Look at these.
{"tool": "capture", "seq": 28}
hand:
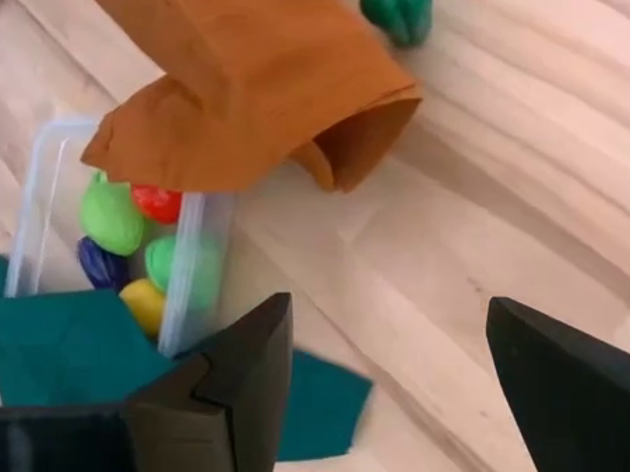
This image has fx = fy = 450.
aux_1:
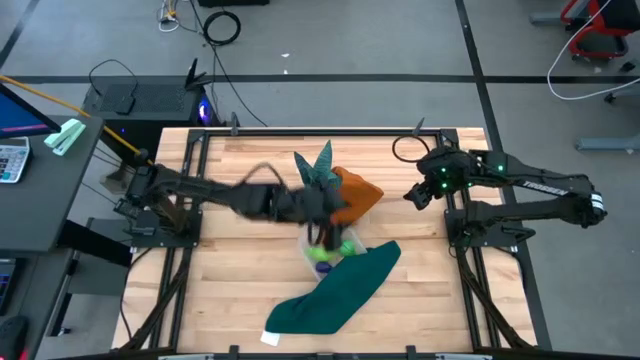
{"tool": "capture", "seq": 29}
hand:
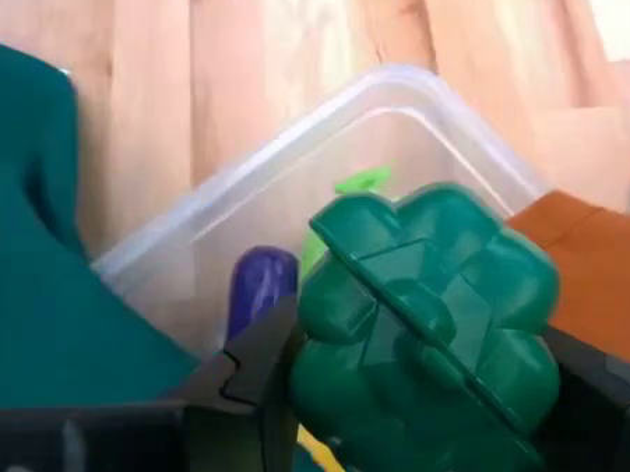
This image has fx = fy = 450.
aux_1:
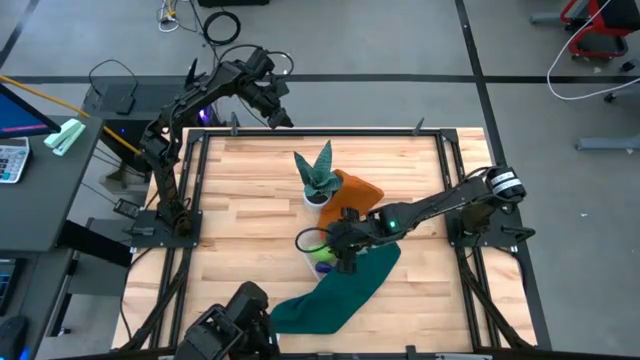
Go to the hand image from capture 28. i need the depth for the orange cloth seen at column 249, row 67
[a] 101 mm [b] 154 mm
b
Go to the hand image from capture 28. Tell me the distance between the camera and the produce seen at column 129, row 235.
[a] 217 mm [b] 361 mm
b
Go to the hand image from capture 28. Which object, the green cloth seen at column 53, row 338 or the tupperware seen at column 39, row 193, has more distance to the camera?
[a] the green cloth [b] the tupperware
b
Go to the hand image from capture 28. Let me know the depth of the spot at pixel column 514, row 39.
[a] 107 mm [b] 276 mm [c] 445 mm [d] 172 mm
b
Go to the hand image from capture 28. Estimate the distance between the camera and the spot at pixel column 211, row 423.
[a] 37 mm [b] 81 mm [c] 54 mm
c
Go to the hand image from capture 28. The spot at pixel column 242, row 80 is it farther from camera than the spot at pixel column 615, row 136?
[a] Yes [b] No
b
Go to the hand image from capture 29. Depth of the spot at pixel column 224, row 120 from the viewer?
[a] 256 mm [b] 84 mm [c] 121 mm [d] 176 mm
a
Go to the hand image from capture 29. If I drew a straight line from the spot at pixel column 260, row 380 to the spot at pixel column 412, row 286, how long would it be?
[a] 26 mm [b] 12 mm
a
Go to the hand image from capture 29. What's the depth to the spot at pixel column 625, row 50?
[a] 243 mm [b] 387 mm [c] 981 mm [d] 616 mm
a
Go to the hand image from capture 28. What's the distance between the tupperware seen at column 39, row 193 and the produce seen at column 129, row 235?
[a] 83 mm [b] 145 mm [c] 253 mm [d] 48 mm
a
